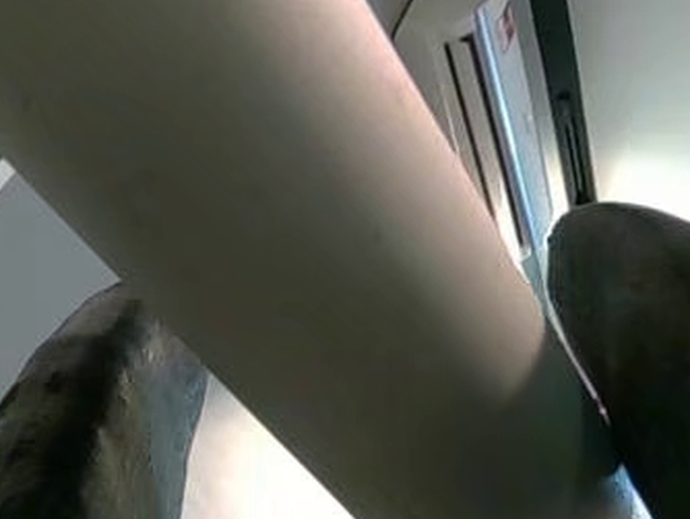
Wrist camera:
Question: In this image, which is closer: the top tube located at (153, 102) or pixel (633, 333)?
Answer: the top tube located at (153, 102)

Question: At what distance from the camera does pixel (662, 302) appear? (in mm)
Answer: around 75mm

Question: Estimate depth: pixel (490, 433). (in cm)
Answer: around 7.6cm

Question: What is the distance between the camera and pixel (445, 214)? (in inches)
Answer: around 2.8in

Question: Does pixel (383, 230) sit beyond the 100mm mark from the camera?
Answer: no

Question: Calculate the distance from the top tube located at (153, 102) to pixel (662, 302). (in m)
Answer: around 0.047m

